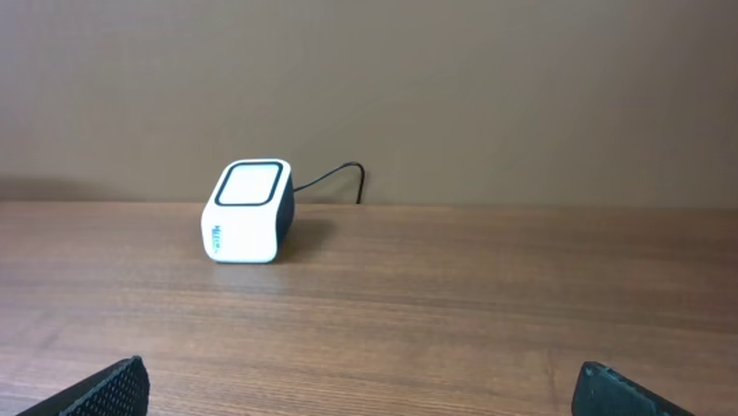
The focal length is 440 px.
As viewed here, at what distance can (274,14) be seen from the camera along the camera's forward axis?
1.819ft

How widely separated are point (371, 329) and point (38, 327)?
0.323m

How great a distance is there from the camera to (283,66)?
58.0 centimetres

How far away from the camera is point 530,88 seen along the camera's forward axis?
1.780 ft

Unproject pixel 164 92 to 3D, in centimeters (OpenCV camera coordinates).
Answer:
(-28.9, -16.3, 62.3)

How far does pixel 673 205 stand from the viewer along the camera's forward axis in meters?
0.574

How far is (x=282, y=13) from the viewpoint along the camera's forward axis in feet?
1.811

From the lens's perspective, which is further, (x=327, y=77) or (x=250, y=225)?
(x=327, y=77)

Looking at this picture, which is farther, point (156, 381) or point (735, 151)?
point (735, 151)

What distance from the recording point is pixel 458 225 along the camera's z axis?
565mm

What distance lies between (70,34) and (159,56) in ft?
0.438

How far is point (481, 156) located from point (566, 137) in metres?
0.105

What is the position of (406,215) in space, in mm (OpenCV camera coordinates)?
(50, 10, 599)

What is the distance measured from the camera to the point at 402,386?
1.079 feet

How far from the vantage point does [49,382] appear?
0.349 m

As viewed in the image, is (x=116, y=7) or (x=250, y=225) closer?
(x=250, y=225)

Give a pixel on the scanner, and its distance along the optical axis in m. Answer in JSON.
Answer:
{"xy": [252, 212], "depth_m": 0.486}

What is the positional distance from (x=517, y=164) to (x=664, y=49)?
20.1 centimetres
